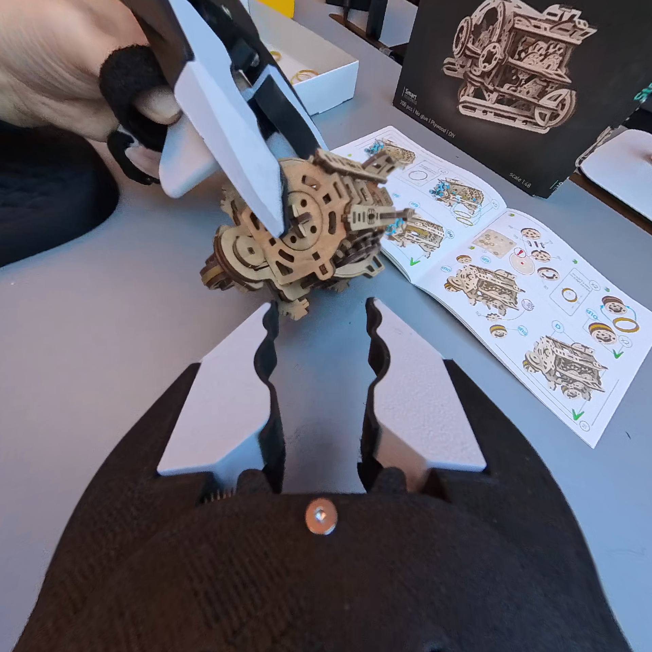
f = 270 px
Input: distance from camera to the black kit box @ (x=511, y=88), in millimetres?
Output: about 234 mm
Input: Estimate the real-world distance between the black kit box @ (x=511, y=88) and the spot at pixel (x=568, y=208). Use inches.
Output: about 4.8 in
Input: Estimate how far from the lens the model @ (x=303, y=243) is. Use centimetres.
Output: about 11.8 cm
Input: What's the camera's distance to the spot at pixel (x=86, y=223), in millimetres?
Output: about 193 mm
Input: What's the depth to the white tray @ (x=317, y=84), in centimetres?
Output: about 26.7 cm
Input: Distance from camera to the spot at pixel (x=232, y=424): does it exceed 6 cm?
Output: yes
